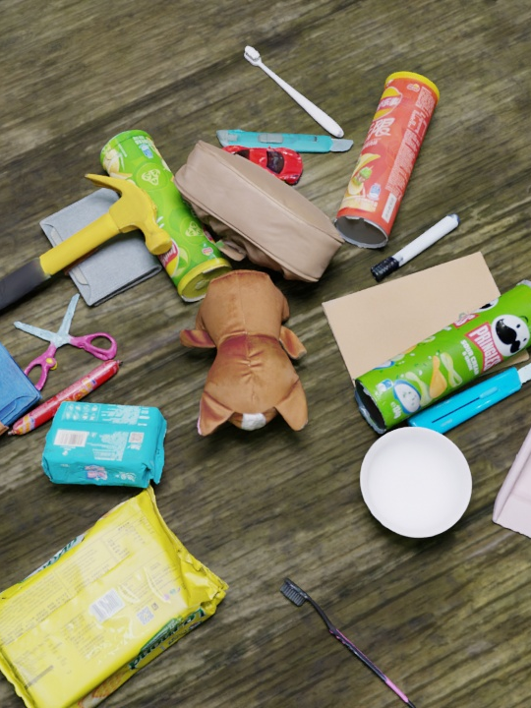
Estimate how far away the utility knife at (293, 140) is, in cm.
115.4
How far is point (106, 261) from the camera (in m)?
1.082
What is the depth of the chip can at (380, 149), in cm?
111.1
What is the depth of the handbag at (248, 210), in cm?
104.7
